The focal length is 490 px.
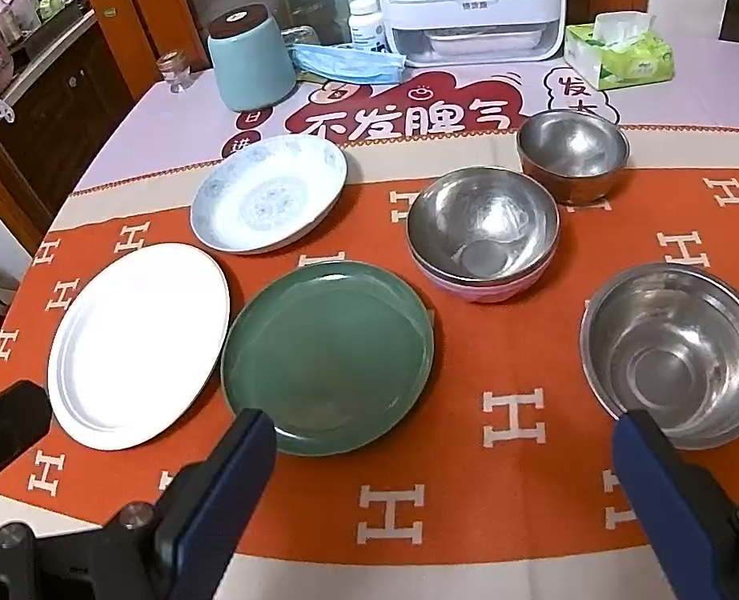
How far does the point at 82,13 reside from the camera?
140.4cm

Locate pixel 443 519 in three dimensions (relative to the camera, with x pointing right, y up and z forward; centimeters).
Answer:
(4.7, -15.1, 31.0)

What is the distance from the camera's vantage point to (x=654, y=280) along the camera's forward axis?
32.9 centimetres

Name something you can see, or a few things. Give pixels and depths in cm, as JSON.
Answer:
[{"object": "pink-sided steel bowl", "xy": [481, 230], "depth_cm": 40.1}, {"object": "patterned plate", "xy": [270, 193], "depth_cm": 53.0}, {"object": "small steel bowl", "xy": [573, 150], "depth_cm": 44.0}]

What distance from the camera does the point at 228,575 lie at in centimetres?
31.2

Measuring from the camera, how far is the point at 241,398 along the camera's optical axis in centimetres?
38.4

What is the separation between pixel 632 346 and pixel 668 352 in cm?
3.3

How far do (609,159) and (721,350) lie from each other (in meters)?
0.210

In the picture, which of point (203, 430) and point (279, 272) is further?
point (279, 272)

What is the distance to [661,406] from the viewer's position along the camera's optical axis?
313mm

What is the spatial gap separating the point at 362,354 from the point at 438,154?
260mm

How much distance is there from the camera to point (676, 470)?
84 mm

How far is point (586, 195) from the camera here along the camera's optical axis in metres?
0.411

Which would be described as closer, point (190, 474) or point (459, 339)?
point (190, 474)

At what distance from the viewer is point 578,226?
1.406 feet

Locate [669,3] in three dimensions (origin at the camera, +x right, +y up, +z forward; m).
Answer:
(0.482, 0.499, 0.590)

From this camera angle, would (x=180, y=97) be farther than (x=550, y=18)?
Yes

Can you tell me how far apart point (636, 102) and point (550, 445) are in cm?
46.8
